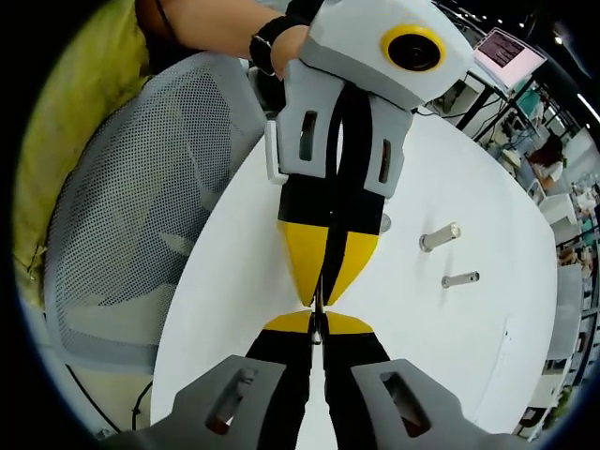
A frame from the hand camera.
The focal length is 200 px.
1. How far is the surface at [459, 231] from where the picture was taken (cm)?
Approximately 19.5 centimetres
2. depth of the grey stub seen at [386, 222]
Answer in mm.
Approximately 183 millimetres
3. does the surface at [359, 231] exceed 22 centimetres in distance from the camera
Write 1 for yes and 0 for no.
0
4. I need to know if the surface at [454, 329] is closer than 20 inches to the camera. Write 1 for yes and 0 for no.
1
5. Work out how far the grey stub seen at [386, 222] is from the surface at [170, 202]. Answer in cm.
Approximately 24.9 centimetres
